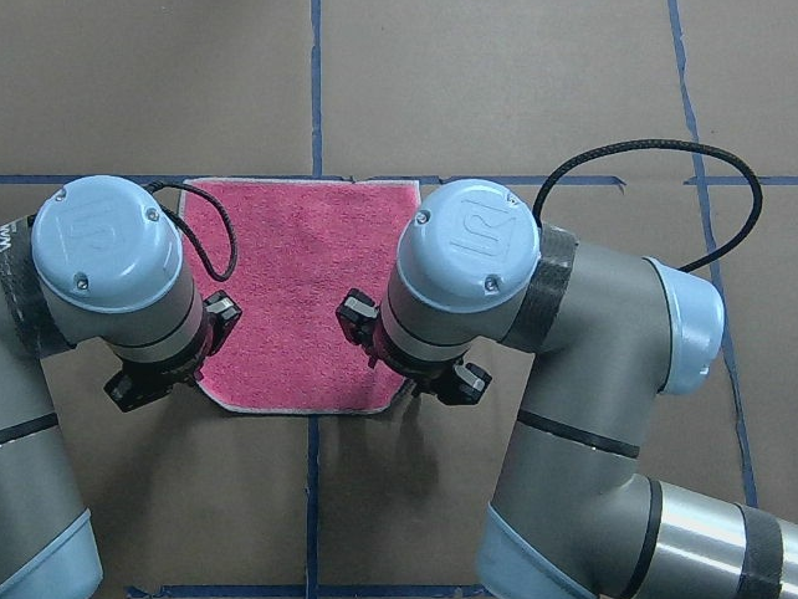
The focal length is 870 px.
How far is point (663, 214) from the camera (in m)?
0.890
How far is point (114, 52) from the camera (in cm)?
94.5
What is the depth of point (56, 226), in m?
0.478
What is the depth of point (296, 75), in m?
0.942
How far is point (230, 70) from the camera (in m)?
0.942
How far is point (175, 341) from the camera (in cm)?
59.0
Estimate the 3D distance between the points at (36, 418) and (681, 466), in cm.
57.7
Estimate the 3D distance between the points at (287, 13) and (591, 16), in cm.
34.0
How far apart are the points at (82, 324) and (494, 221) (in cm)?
24.5
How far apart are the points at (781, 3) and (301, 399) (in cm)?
70.4
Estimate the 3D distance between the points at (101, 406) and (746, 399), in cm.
60.6
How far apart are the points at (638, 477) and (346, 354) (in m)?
0.357
